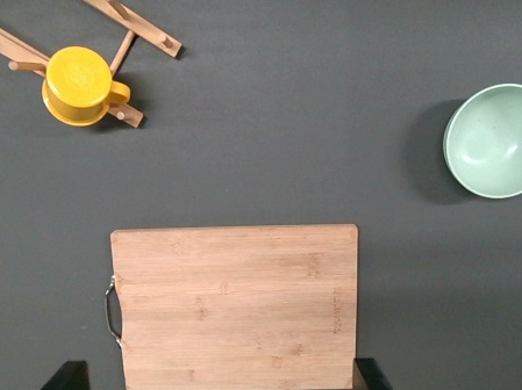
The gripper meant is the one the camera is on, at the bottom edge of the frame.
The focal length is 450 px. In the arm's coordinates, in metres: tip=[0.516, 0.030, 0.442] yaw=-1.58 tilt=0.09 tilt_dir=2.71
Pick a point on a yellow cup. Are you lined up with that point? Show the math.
Yellow cup: pixel (80, 88)
Spot straight below the gripper: (256, 208)
Gap right in the picture ≈ -0.182 m
Gap up in the picture ≈ 0.147 m
Picture right, in the arm's axes = (cos(yaw), sin(yaw)) = (cos(-1.58), sin(-1.58)) = (-0.009, -1.000)
Picture up, in the arm's axes = (-sin(yaw), cos(yaw)) = (1.000, -0.009)
Move = gap right * picture right + gap up * picture up = -0.182 * (-0.009, -1.000) + 0.147 * (1.000, -0.009) = (0.149, 0.181) m
Target = tip + move = (0.516, 0.030) + (0.149, 0.181) = (0.665, 0.211) m
Distance to move = sqrt(0.149^2 + 0.181^2) = 0.234 m
Lined up (within 0.02 m)? 0.234 >= 0.02, so no
